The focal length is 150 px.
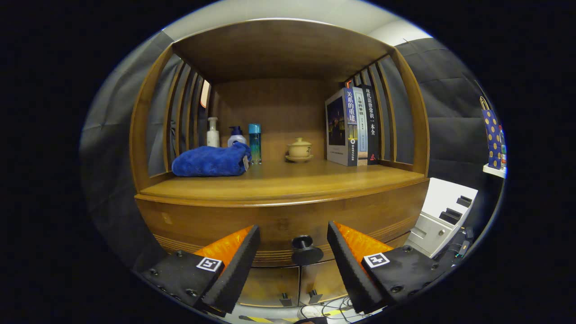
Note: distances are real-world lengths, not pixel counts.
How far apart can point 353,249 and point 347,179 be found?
0.560ft

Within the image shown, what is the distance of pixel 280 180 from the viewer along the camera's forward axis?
0.258 metres

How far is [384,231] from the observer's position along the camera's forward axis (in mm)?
217

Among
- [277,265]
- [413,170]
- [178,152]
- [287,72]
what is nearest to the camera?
[277,265]

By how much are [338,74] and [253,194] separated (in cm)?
58.1

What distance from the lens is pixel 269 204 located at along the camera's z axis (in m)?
0.178

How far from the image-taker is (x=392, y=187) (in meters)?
0.205

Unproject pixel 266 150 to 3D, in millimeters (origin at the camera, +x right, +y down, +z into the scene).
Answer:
(-98, -75, 540)

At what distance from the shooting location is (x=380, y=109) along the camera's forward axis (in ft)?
1.134

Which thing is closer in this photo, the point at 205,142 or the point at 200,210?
the point at 200,210

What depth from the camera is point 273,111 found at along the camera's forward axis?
51.9 centimetres

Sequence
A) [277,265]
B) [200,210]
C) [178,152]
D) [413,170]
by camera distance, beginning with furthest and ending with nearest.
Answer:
[178,152]
[413,170]
[277,265]
[200,210]

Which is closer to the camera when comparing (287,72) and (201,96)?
(201,96)

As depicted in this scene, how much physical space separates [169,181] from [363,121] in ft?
1.683

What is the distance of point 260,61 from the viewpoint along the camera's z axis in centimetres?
34.7

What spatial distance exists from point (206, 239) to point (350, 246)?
20.3 centimetres

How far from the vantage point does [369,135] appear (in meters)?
0.367

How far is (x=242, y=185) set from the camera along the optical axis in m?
0.231

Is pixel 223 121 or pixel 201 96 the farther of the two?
pixel 223 121

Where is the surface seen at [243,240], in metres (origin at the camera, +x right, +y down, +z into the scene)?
(-0.043, 0.073, 0.109)

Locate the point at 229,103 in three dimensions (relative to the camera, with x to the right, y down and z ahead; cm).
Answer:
(-24.6, -28.8, 48.6)

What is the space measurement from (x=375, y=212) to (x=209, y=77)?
678 millimetres
